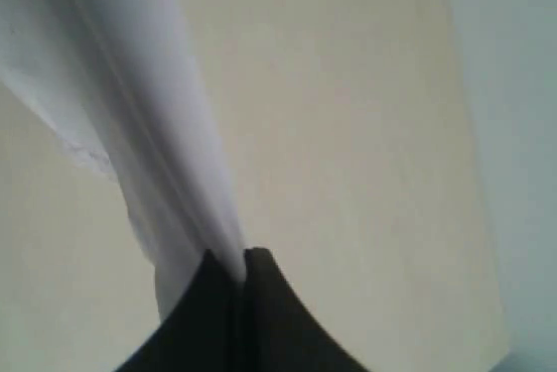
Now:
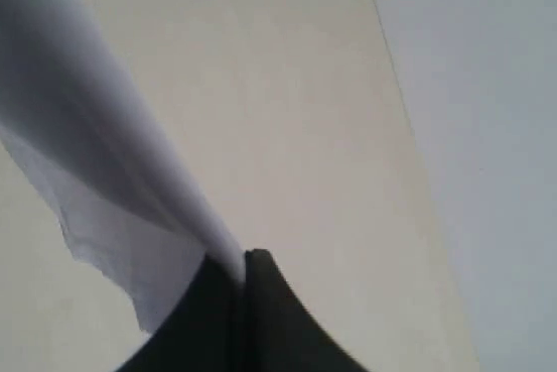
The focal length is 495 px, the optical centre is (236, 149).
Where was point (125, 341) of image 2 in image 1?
[33, 282]
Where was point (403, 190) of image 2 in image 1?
[428, 92]
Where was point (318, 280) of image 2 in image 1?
[306, 206]
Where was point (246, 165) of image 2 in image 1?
[208, 53]
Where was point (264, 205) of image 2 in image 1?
[234, 108]
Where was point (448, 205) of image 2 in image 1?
[487, 112]
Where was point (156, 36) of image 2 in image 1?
out of view
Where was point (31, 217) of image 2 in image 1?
out of view
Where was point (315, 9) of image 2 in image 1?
out of view
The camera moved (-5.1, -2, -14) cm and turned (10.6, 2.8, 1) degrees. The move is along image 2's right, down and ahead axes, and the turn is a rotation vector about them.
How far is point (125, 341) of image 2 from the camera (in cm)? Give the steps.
Same point in image 1: (33, 282)
Lens distortion: small
Corrected for the turn = (33, 282) rotated by (-10.6, -2.8, -1) degrees = (-9, 395)
Parallax in x = -9 - 125 = -134 px
Pixels from centre = -9 - 236 = -245 px
Depth = (focal length · move right - pixels from centre · move ahead) / parallax = (495 · (-5.1) - (-245) · (-14)) / (-134) = (-2524.5 - 3430) / (-134) = -5954.5 / (-134) = 44.4 cm
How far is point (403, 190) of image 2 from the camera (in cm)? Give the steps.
Same point in image 1: (428, 92)
Lens distortion: small
Corrected for the turn = (428, 92) rotated by (-10.6, -2.8, -1) degrees = (400, 181)
Parallax in y = 181 - 190 = -9 px, too small to triangulate
Depth by eye ≈ 64.5 cm
